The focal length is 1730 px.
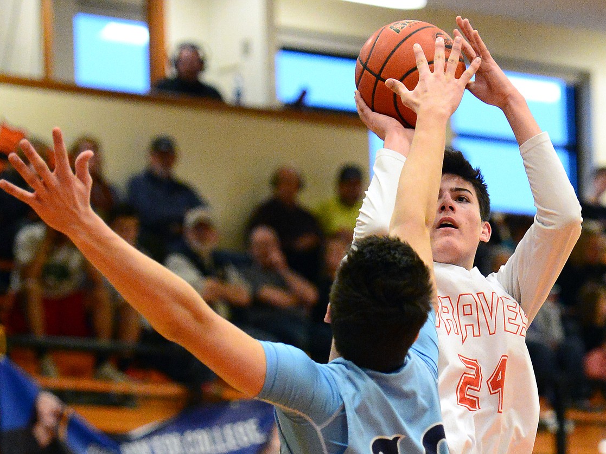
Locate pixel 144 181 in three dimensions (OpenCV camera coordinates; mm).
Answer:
(-1293, -370, 14143)

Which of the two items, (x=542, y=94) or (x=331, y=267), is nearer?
(x=331, y=267)

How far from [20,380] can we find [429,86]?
5.60m

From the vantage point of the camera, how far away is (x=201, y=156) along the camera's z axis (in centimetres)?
1585

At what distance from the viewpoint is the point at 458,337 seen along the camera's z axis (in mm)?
4338

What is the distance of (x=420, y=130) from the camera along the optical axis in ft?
12.9

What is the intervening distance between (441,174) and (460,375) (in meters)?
0.50

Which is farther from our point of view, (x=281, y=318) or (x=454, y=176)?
(x=281, y=318)

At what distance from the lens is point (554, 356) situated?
1531 centimetres

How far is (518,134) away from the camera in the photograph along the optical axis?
182 inches

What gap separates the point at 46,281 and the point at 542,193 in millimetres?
7551

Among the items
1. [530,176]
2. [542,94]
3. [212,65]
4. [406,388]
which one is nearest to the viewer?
[406,388]

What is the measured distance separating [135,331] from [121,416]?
4.10 ft

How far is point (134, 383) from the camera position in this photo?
11711 millimetres

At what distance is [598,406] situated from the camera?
617 inches

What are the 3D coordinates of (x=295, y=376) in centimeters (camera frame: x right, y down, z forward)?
(-1, 27, 318)

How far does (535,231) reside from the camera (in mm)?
4569

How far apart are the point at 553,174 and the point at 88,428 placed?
542 centimetres

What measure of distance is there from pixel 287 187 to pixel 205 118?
1.19 m

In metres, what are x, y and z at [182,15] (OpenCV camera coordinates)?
(-1.39, -2.44, 20.00)

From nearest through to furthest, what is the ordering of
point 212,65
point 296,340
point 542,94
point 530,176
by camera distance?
point 530,176
point 296,340
point 212,65
point 542,94

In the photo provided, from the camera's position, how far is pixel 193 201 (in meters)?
14.4

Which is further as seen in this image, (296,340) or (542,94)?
(542,94)
